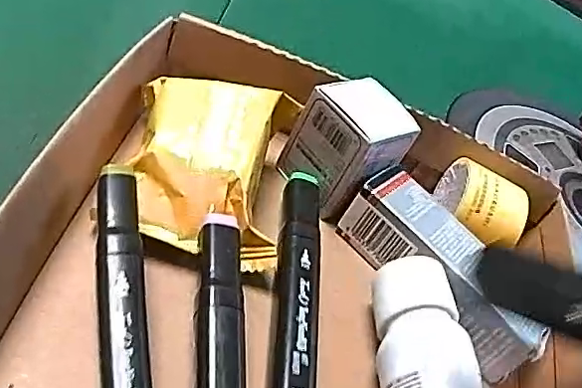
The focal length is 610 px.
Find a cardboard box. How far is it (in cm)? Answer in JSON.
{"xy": [396, 221], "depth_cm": 23.0}
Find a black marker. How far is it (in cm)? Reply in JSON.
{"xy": [119, 253], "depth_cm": 18.8}
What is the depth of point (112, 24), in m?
0.30
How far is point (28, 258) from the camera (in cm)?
18.8
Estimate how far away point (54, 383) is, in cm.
17.8
